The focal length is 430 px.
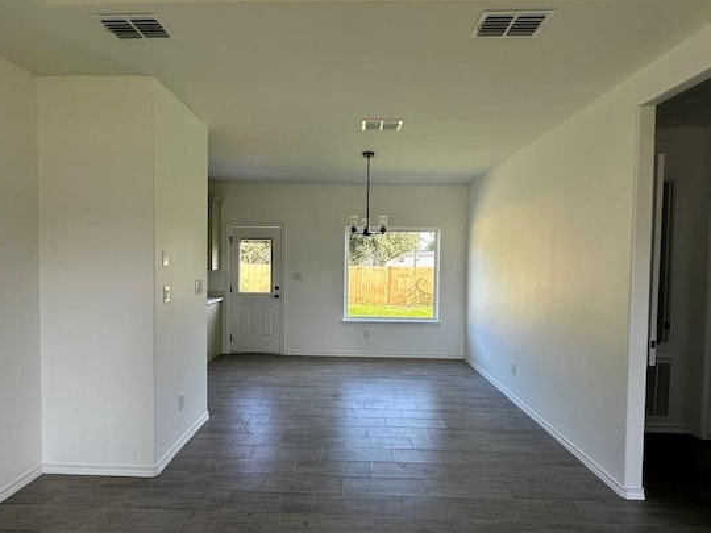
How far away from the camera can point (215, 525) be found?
2.37 metres

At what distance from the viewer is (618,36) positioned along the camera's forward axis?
7.43ft

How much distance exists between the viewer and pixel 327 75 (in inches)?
107

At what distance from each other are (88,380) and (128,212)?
3.88 ft

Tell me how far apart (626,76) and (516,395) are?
10.3ft

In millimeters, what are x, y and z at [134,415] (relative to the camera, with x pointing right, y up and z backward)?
(-1513, -1020, -2856)

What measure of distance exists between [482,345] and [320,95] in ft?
13.4

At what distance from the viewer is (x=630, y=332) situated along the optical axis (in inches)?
107

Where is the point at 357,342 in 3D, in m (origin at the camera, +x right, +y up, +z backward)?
(0.02, -1.21, -6.69)

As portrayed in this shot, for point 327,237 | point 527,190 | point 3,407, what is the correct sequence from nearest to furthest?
point 3,407 → point 527,190 → point 327,237

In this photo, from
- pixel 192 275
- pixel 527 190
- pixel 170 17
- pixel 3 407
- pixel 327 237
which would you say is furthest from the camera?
pixel 327 237

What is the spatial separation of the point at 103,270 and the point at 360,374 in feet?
11.9

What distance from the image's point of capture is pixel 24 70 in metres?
2.68

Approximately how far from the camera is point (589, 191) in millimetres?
3222

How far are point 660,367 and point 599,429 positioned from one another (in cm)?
138

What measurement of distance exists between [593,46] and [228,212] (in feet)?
17.8

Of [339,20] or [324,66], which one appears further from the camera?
[324,66]

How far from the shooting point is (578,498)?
2.75 meters

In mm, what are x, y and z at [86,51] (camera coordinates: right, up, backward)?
(-1570, 1249, -2441)

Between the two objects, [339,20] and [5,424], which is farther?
[5,424]

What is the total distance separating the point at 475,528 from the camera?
7.94ft

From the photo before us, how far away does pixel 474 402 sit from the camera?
4.64 metres

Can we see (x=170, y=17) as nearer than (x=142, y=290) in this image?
Yes
